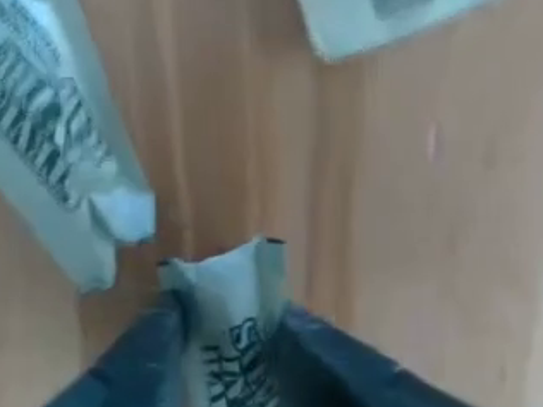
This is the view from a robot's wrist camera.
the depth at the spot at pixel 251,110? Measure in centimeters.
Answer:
Around 8.9 centimetres
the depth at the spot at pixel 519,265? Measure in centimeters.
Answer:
Around 10.2 centimetres
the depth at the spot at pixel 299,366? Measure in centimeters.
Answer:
Around 8.6 centimetres
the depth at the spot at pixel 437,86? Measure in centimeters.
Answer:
Around 9.3 centimetres
